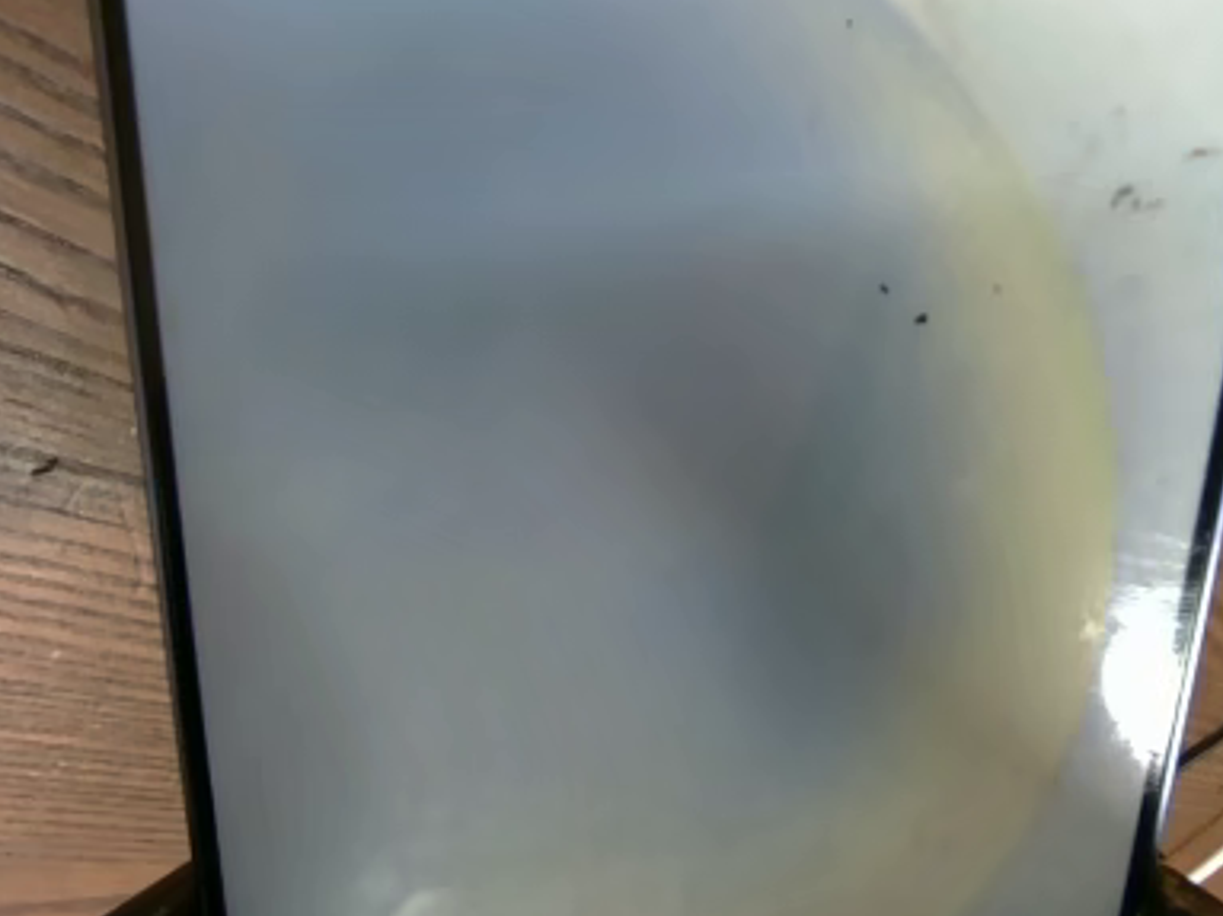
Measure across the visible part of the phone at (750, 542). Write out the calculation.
True size: about 7.0 cm
Edge pixels: (158, 542), (1218, 542)
Size in pixels = 1218 - 158 = 1060 px
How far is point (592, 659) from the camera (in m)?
0.070
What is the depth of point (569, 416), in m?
0.064
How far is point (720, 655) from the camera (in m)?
0.070
